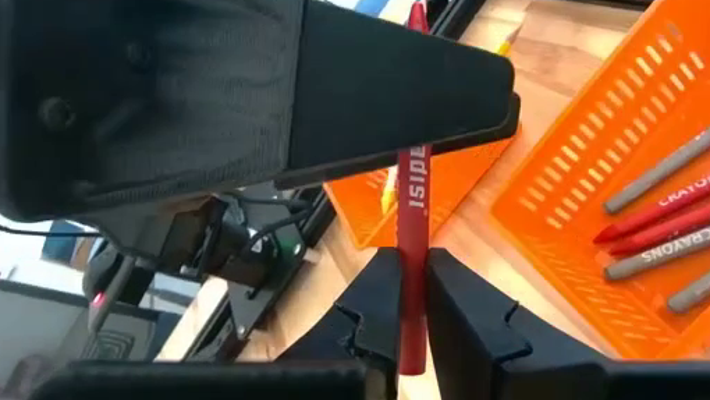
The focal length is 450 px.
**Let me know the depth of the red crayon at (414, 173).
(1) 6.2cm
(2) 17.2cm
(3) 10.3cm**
3

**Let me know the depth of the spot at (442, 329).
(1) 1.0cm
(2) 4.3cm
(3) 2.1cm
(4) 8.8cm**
4

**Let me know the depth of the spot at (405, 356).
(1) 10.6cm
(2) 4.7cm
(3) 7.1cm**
1

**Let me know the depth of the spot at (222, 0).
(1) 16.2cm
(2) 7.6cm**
2

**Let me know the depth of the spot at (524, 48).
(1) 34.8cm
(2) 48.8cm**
1

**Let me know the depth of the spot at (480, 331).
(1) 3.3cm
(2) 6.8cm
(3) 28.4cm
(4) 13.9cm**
2

